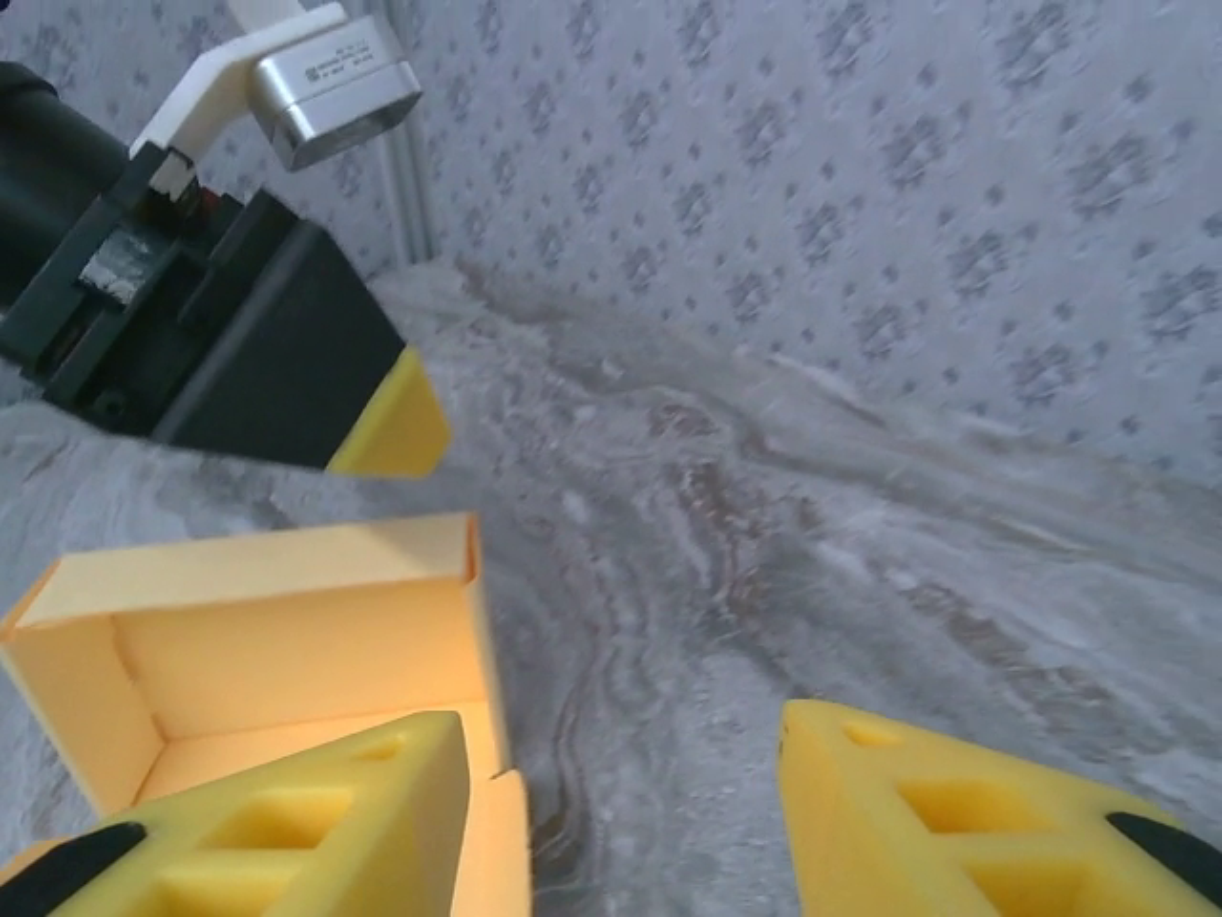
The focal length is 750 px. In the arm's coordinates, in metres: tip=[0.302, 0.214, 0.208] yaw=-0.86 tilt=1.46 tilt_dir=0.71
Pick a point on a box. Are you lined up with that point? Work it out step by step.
Box: at (268, 648)
Going straight down, the gripper lands: below the picture
Offset right in the picture: about -0.135 m
Offset up in the picture: about 0.142 m
Picture right, in the arm's axes = (cos(yaw), sin(yaw)) = (cos(-0.86), sin(-0.86)) = (0.652, -0.758)
Picture up, in the arm's axes = (-sin(yaw), cos(yaw)) = (0.758, 0.652)
Move = offset right * picture right + offset up * picture up = -0.135 * (0.652, -0.758) + 0.142 * (0.758, 0.652) = (0.020, 0.195) m
Goal = tip + move = (0.302, 0.214) + (0.020, 0.195) = (0.322, 0.409) m
Distance to move = sqrt(0.020^2 + 0.195^2) = 0.196 m
Lined up (within 0.02 m)? 0.196 >= 0.02, so no
